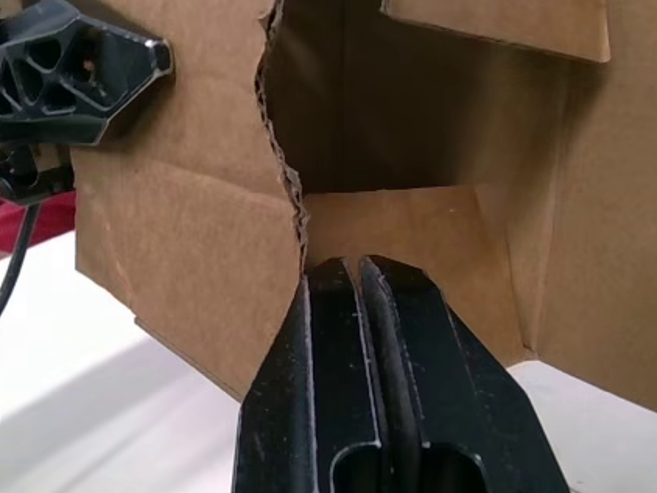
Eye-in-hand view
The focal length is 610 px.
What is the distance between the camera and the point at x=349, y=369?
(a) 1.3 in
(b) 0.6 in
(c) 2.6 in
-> c
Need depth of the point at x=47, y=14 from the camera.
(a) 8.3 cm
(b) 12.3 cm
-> b
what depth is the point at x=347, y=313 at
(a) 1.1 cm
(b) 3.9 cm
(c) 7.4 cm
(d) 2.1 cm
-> c
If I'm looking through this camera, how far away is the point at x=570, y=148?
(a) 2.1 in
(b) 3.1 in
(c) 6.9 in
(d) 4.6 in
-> d
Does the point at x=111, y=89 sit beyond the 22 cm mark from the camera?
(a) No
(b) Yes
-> a
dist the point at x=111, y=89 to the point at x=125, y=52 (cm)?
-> 1.0 cm
